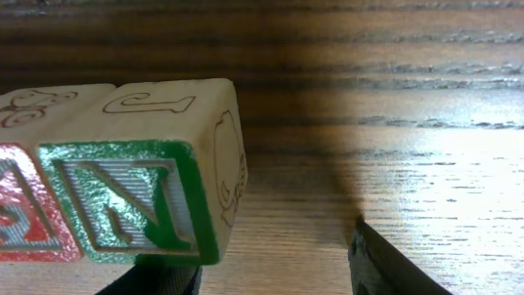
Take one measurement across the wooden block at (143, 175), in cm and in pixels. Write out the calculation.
Actual span ≈ 4.1 cm
Opposite edges: (138, 83), (148, 260)
Span in the image = √((148 - 138)² + (260 - 83)²) = 177 px
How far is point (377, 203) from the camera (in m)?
0.092
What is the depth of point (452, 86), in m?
0.075
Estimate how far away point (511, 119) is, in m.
0.077
